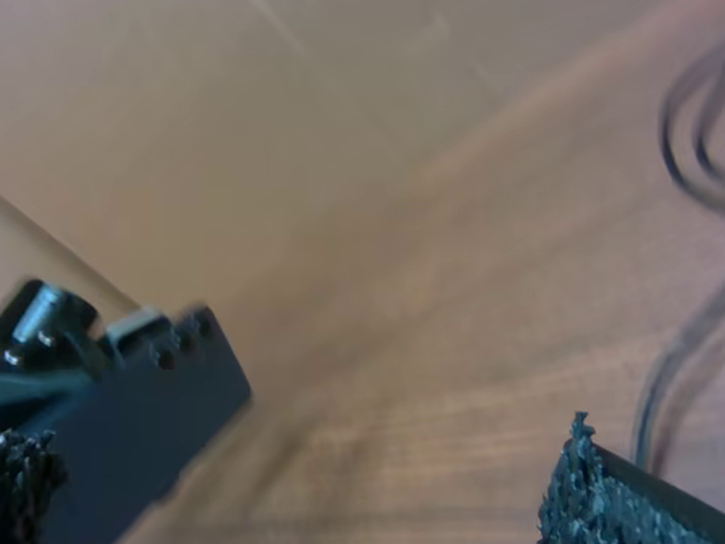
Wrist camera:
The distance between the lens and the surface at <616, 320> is 29.9 centimetres.
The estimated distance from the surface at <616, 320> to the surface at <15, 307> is 41.0 centimetres.
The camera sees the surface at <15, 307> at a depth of 37.5 centimetres.
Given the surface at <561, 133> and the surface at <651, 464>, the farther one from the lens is the surface at <561, 133>.
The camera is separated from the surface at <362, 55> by 59.7 centimetres.
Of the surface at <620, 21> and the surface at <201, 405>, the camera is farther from the surface at <620, 21>.
